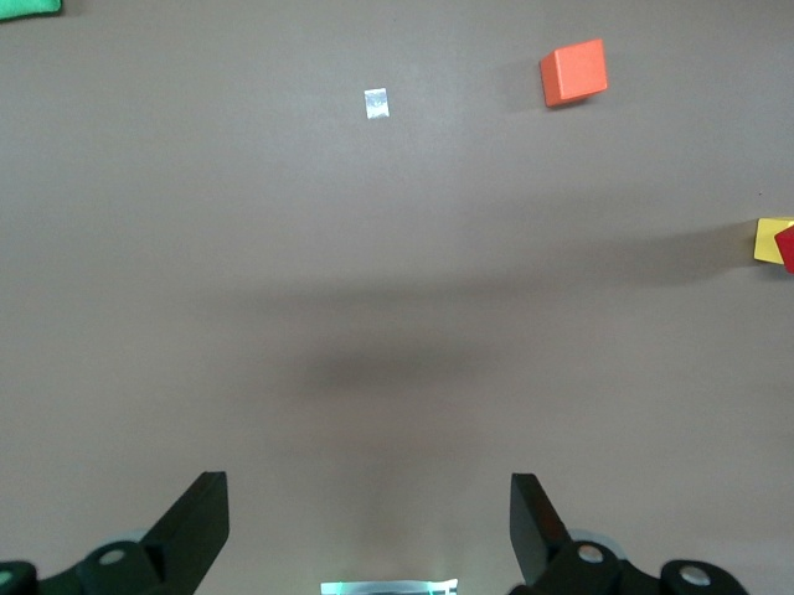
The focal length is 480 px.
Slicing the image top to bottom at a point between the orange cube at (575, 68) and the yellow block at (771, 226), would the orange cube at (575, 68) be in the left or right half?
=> left
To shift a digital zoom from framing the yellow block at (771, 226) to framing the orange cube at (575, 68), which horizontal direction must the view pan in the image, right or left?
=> left
